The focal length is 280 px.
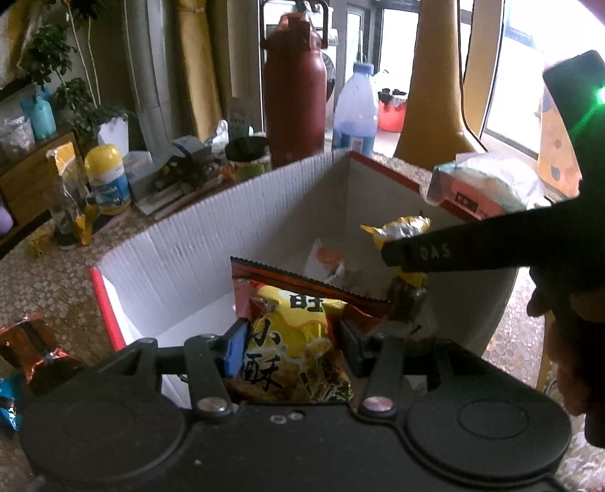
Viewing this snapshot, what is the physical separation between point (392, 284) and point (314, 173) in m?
0.133

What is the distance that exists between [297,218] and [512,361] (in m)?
0.279

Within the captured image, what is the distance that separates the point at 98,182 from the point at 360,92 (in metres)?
0.402

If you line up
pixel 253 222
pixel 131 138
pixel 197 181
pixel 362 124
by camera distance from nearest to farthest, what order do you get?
1. pixel 253 222
2. pixel 362 124
3. pixel 197 181
4. pixel 131 138

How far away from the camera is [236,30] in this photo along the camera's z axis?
102.1 centimetres

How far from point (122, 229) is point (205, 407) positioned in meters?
0.391

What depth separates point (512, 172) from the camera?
296mm

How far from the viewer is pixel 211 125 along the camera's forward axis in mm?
1377

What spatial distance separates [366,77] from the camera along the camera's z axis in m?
0.336

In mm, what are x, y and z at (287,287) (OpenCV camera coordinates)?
(-5, 16, 154)

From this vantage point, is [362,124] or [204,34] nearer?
[362,124]

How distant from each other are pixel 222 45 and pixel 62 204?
4.185 feet

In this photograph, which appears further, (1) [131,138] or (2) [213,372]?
(1) [131,138]

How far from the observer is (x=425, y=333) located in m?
0.214

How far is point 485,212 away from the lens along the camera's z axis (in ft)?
0.993

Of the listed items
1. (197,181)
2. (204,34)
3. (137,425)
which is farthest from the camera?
(204,34)

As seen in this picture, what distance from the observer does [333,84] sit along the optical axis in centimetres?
172.1

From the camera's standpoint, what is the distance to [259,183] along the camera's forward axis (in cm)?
23.8

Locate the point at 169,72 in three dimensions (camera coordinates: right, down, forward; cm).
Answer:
(-66.7, -96.5, 112.6)

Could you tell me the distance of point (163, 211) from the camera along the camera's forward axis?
1.229ft

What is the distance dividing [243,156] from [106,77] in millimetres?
1474

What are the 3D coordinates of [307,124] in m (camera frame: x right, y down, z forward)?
(0.015, -0.199, 0.388)

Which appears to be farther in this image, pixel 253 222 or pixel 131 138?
pixel 131 138
